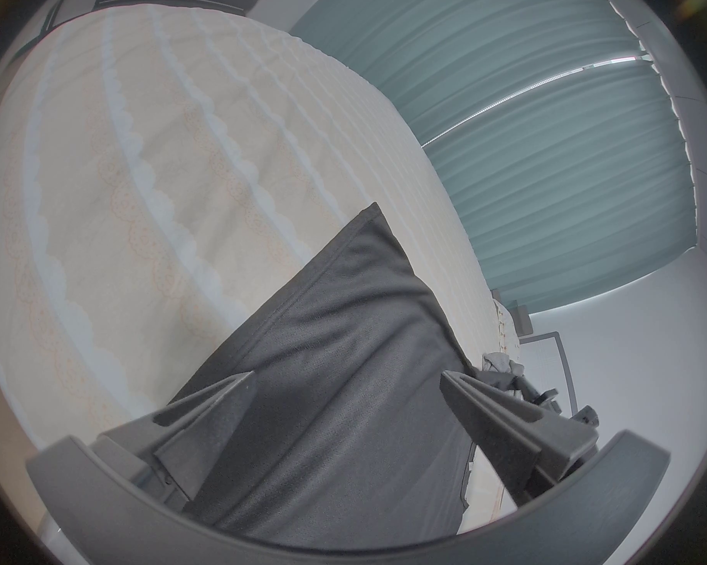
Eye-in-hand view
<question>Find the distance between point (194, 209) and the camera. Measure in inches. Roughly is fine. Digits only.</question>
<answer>4</answer>
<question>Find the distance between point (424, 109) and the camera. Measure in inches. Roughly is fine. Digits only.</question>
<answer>42</answer>
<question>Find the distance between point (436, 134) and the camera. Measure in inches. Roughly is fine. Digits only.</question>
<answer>45</answer>
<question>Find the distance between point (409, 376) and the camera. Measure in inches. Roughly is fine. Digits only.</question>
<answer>8</answer>
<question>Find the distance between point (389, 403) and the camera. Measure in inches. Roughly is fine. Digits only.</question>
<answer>7</answer>
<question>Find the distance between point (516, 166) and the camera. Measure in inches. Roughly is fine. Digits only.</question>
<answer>40</answer>
